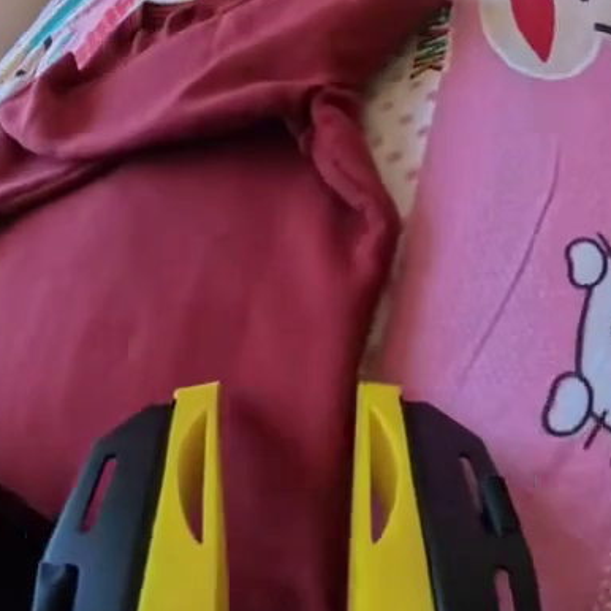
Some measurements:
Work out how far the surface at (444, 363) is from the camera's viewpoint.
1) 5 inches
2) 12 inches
1
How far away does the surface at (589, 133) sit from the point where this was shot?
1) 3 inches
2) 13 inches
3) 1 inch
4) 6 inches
4
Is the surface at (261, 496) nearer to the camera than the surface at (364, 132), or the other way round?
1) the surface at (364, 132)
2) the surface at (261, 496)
2
